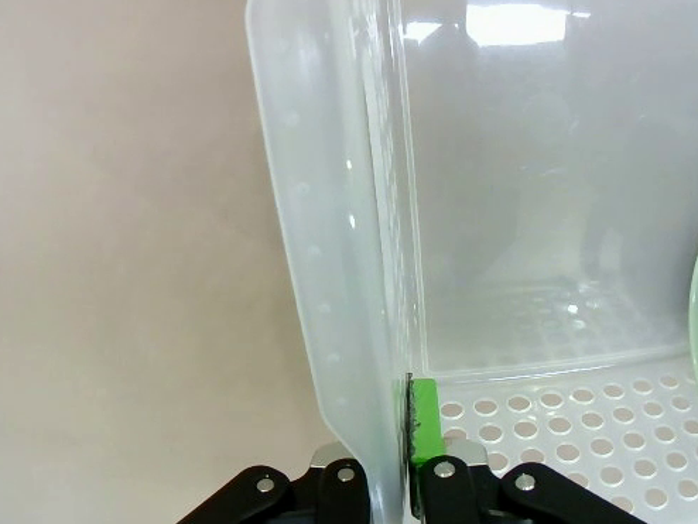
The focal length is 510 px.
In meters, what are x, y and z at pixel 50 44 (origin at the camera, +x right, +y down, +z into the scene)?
(-0.108, -0.077, 0.150)

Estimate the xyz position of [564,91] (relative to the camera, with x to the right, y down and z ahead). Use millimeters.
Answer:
(65, -53, 141)

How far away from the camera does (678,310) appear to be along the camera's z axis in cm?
17.5

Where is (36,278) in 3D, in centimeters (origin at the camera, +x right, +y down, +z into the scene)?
(-13.8, 0.7, 19.6)

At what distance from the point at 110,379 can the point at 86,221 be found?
0.257 ft

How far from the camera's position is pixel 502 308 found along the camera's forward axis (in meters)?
0.177

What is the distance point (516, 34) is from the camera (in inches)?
5.33

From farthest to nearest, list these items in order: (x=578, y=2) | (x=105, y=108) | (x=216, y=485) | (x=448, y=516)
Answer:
(x=216, y=485)
(x=105, y=108)
(x=578, y=2)
(x=448, y=516)

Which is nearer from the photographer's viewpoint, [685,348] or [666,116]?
[666,116]

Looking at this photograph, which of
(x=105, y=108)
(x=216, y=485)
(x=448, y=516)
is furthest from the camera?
(x=216, y=485)

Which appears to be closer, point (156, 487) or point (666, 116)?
point (666, 116)

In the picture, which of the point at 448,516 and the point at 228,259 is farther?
the point at 228,259

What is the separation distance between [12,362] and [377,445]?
0.730 ft

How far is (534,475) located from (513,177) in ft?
0.319

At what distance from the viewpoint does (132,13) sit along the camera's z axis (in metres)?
0.144

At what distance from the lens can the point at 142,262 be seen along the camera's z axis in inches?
7.29

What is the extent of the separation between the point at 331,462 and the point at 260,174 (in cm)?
9.8

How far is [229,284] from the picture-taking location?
0.184 m

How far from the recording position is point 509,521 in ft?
0.280

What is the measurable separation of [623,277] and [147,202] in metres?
0.174

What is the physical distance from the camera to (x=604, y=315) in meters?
0.175

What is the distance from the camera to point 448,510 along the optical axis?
0.280ft

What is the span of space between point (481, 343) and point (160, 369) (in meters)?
0.134
